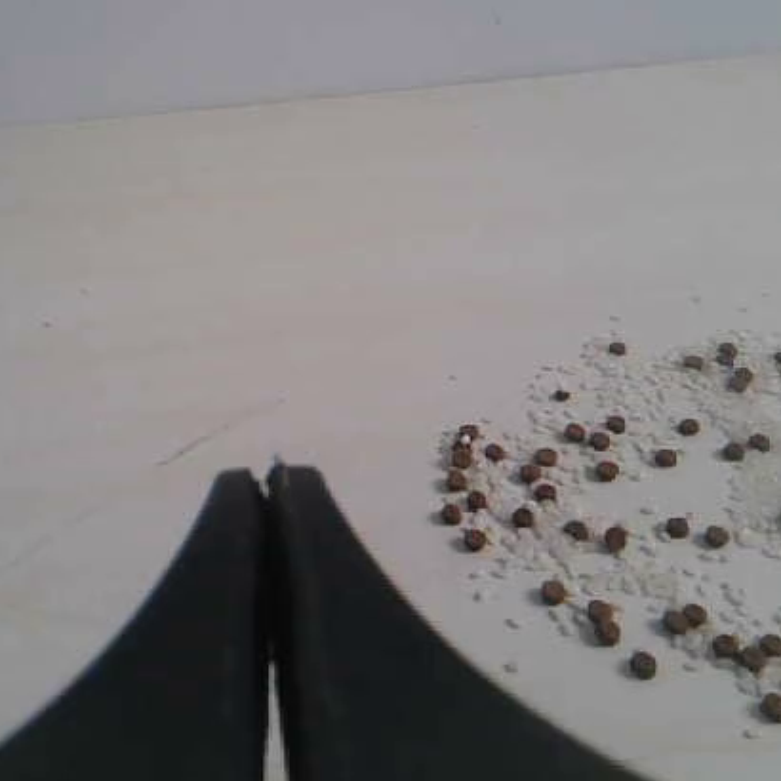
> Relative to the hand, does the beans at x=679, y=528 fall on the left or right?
right
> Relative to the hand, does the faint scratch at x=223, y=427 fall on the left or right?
left
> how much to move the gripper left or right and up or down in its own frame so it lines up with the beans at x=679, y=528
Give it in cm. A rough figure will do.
15cm right, then 12cm down
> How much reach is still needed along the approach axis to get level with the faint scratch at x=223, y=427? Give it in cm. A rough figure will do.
25cm
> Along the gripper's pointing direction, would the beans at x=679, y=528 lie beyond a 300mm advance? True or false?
false
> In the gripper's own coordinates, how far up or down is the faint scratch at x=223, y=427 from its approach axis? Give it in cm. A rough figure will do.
12cm down
